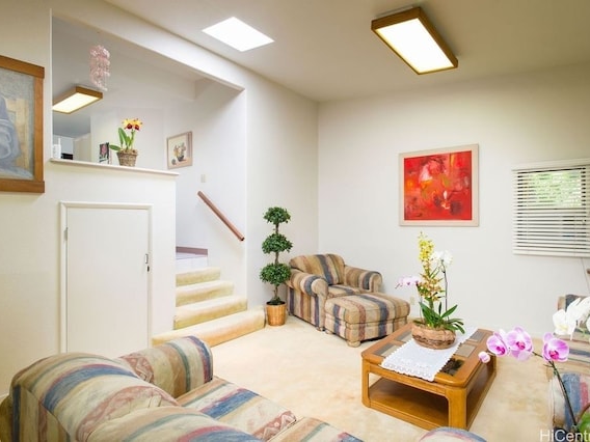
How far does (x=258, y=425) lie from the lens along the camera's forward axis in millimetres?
1468

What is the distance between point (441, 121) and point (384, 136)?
0.76 m

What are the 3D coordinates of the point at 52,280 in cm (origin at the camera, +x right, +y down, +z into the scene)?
(-185, 46, 272)

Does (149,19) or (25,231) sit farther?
(149,19)

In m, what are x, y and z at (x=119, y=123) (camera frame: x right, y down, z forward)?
(-2.69, -1.49, 5.46)

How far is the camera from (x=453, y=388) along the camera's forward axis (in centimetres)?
203

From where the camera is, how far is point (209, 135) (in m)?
4.73

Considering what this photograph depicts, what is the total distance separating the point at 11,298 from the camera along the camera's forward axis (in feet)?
8.23

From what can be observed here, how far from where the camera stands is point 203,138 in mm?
4821

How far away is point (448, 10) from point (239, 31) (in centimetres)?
186

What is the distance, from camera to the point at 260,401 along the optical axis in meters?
1.65

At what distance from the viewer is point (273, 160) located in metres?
4.64

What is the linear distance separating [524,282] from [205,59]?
14.2 ft

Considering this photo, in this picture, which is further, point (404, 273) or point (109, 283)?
point (404, 273)

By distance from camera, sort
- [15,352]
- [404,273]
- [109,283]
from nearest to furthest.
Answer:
[15,352] < [109,283] < [404,273]

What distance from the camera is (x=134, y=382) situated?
110 centimetres

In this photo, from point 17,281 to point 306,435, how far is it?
2362mm

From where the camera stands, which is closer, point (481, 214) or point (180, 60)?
point (180, 60)

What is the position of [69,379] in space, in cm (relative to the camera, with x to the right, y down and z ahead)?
(-71, 50, 112)

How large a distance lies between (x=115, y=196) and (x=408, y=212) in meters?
3.44

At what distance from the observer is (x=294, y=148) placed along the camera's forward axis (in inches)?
197

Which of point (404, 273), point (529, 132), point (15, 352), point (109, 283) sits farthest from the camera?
point (404, 273)

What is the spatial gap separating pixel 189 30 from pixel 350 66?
1.78 meters
